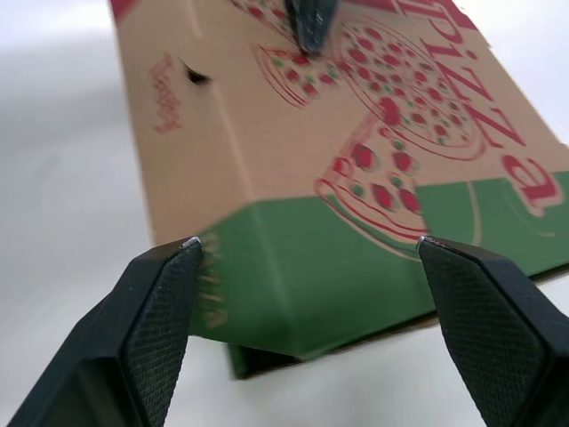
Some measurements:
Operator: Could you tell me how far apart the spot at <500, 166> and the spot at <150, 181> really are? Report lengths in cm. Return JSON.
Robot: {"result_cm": 16.5}
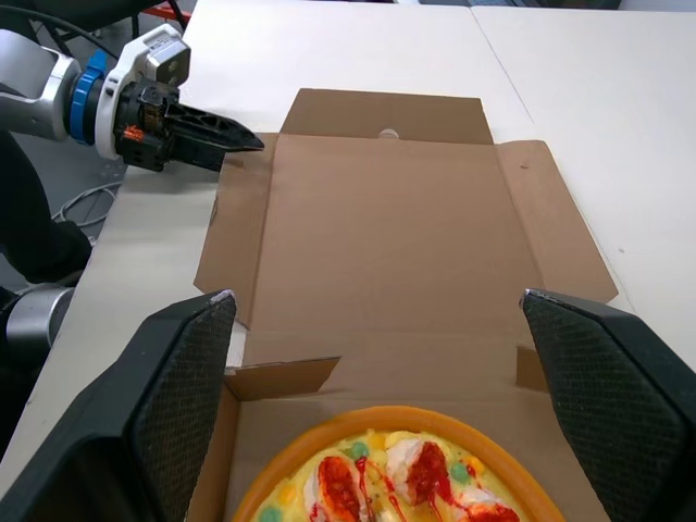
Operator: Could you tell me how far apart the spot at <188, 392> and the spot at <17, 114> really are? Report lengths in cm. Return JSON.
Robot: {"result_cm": 32.8}
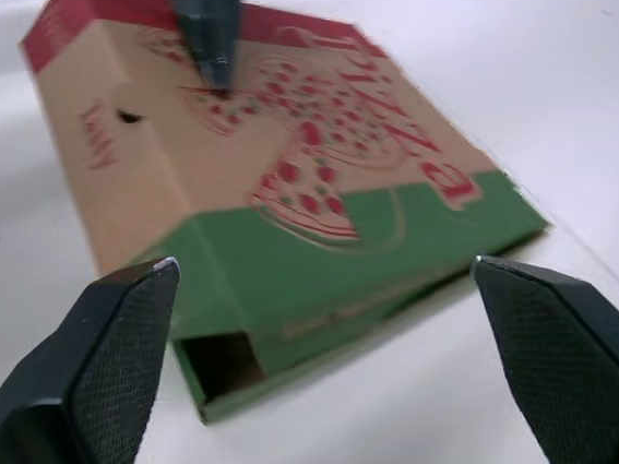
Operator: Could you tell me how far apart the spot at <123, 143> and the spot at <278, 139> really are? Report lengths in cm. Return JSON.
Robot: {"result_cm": 6.9}
